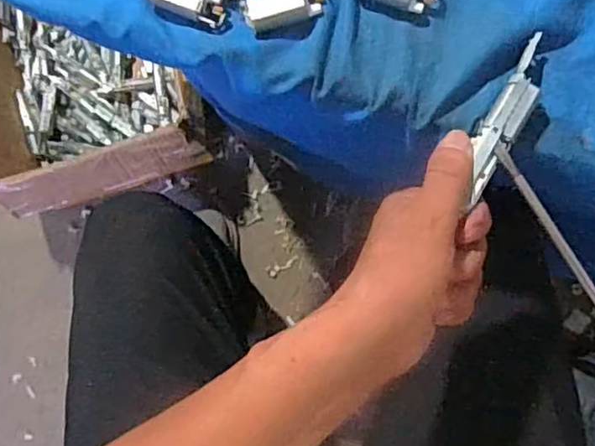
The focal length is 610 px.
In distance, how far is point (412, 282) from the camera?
286mm

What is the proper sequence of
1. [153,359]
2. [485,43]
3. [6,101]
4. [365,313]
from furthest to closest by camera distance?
[6,101] → [153,359] → [485,43] → [365,313]

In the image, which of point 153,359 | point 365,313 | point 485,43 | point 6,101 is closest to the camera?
point 365,313

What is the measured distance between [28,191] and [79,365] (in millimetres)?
439

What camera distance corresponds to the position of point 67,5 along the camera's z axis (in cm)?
37.1

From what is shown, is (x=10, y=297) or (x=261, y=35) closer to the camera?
(x=261, y=35)

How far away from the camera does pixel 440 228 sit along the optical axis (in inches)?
11.56

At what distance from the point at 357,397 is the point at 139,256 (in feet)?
0.869

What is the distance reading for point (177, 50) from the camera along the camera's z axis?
36.5 cm

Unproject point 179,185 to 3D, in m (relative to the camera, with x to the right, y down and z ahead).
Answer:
(-0.193, -0.062, 1.014)

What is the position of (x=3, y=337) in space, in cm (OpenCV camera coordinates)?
(-47.2, 18.5, 100.5)

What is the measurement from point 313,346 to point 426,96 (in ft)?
0.518

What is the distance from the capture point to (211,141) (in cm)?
99.3

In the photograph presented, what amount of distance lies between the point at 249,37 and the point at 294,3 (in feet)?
0.107

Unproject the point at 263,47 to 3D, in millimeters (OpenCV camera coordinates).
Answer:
(-19, -103, 356)

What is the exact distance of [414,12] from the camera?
0.344 m

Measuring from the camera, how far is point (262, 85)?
1.184 ft

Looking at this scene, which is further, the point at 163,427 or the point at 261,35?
the point at 261,35

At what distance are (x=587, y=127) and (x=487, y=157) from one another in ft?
0.218

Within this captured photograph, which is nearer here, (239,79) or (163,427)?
(163,427)

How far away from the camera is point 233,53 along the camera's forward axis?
0.357 m

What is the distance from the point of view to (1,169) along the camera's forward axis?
912 millimetres

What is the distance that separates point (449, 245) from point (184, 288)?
0.268m
